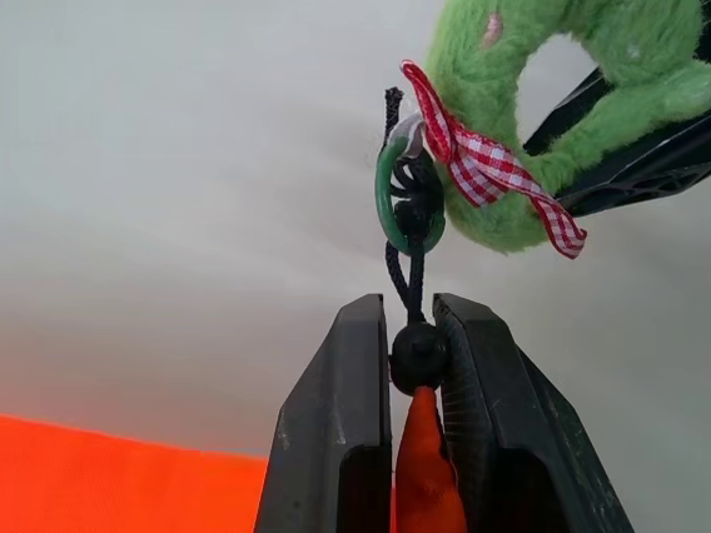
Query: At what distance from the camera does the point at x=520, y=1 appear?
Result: 9.1 centimeters
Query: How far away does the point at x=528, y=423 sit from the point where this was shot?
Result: 6.4 centimeters
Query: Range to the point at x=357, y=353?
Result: 7.8 centimeters
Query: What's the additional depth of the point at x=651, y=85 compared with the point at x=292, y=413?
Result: 3.0 centimeters
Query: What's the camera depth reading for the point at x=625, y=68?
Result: 9.8 centimeters
